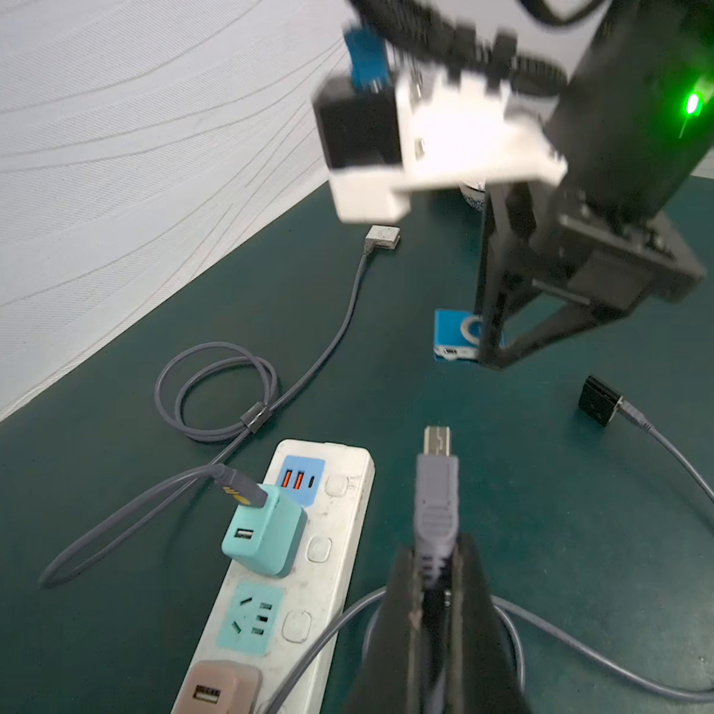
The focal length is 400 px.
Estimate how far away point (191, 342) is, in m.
0.452
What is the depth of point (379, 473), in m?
0.330
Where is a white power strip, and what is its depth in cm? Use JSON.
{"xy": [310, 591], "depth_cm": 25.3}
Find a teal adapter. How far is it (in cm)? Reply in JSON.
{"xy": [262, 536], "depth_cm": 23.2}
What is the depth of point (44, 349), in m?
0.431
